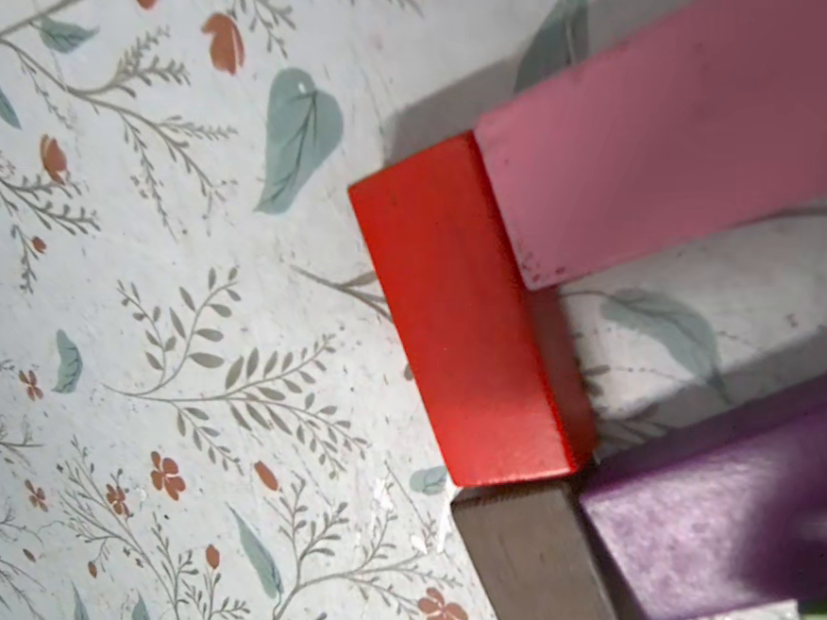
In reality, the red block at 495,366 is 31 mm wide.
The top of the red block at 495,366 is 15 mm above the table.
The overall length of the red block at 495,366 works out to 60 mm.
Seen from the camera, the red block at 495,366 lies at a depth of 120 mm.
